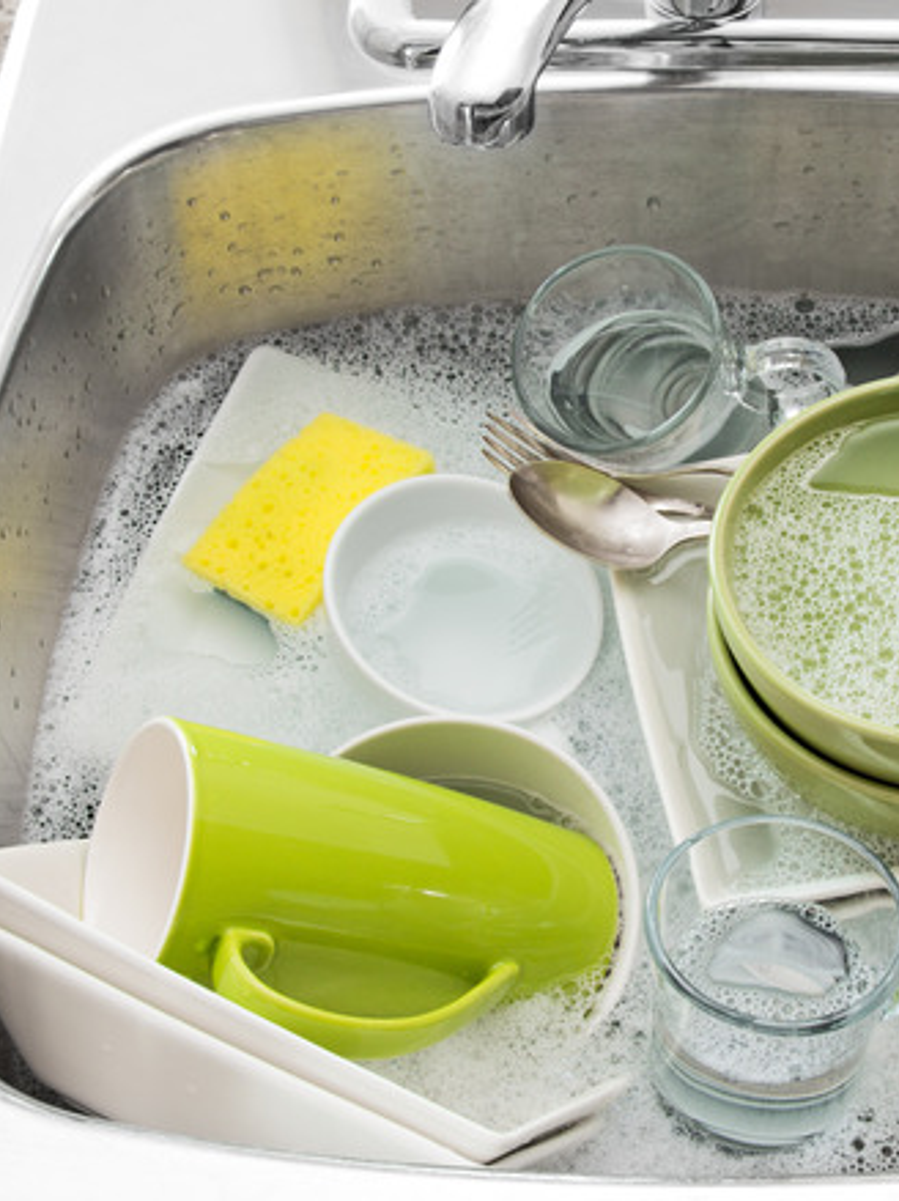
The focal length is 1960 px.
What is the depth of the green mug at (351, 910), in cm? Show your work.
Edges: (98, 806), (608, 968)
Real span parallel to the image plane ≈ 18.5 cm
Span in the image = √((608 - 98)² + (968 - 806)²) = 535 px
Depth = focal length × real span / span in the image = 1960 × 18.5 / 535 = 67.8 cm
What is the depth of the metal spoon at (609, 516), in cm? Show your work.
Edges: (508, 477), (704, 545)
Real span parallel to the image plane ≈ 8.5 cm
Span in the image = √((704 - 508)² + (545 - 477)²) = 207 px
Depth = focal length × real span / span in the image = 1960 × 8.5 / 207 = 80.5 cm
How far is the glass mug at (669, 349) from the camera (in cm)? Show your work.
Edges: (510, 372), (846, 372)
Real span parallel to the image plane ≈ 15.3 cm
Span in the image = 846 - 510 = 336 px
Depth = focal length × real span / span in the image = 1960 × 15.3 / 336 = 89.2 cm
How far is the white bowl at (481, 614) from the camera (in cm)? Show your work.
Edges: (323, 598), (606, 598)
Real span parallel to the image plane ≈ 12.2 cm
Span in the image = 606 - 323 = 283 px
Depth = focal length × real span / span in the image = 1960 × 12.2 / 283 = 84.5 cm
